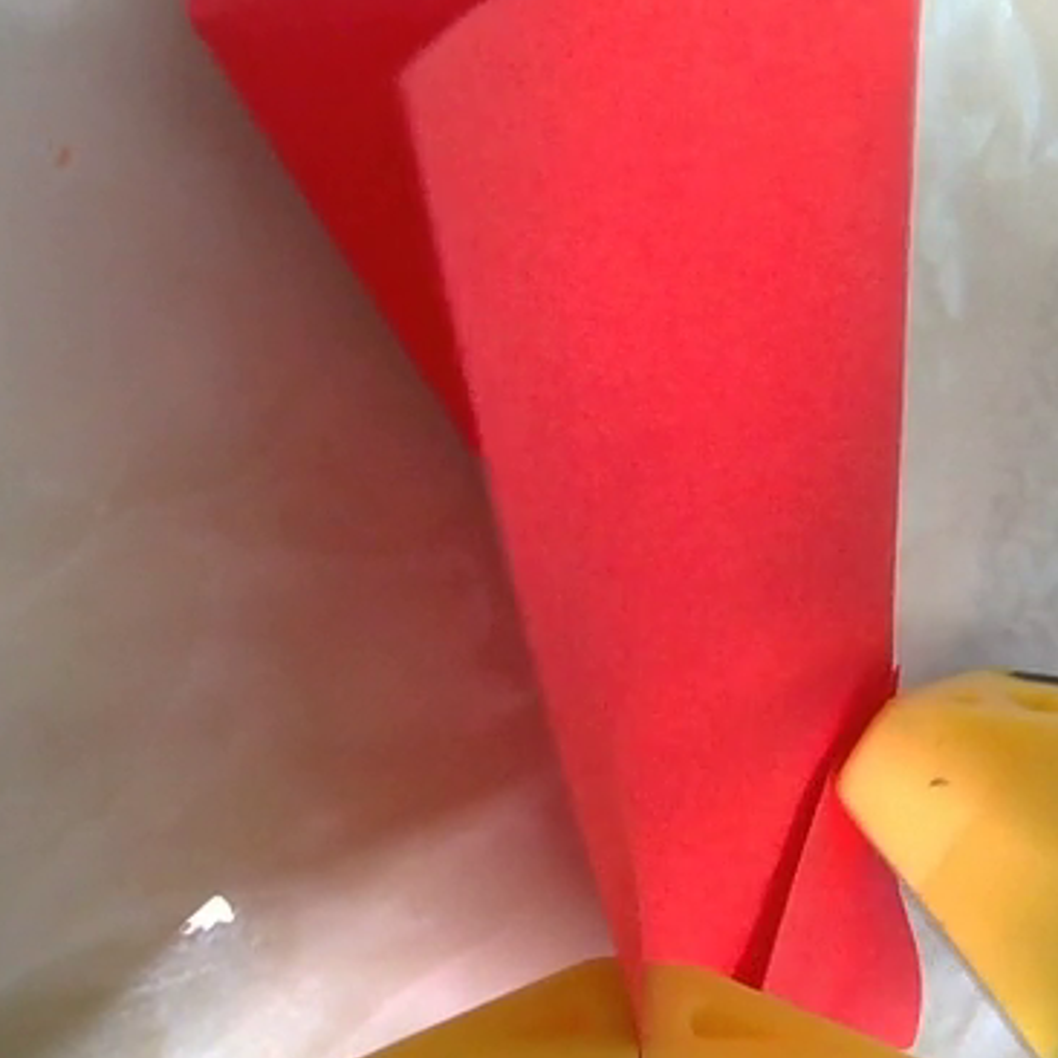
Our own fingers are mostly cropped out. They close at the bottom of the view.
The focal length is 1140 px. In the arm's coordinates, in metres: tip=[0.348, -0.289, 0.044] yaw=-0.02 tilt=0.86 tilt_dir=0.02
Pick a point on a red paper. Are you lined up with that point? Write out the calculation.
Red paper: pixel (605, 160)
Where the gripper would land if lowered straight down: (430, 883)
Error right in the image ~ 0.020 m
Error up in the image ~ 0.064 m
Image right, in the arm's axes = (cos(yaw), sin(yaw)) = (cos(-0.02), sin(-0.02)) = (1.000, -0.020)
Image up, in the arm's axes = (-sin(yaw), cos(yaw)) = (0.020, 1.000)
Move = error right * image right + error up * image up = 0.020 * (1.000, -0.020) + 0.064 * (0.020, 1.000) = (0.021, 0.064) m
Target = tip + move = (0.348, -0.289) + (0.021, 0.064) = (0.369, -0.225) m
Distance to move = sqrt(0.021**2 + 0.064**2) = 0.067 m
Lined up (within 0.02 m)? 0.067 >= 0.02, so no
